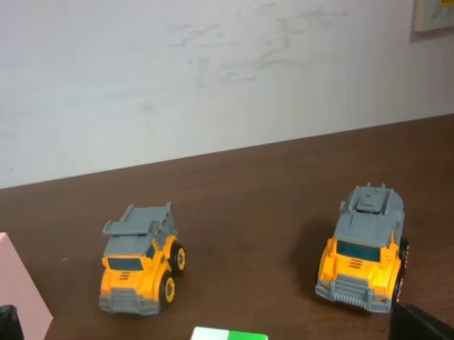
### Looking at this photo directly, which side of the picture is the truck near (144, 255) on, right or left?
left

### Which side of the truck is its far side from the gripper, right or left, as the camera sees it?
left

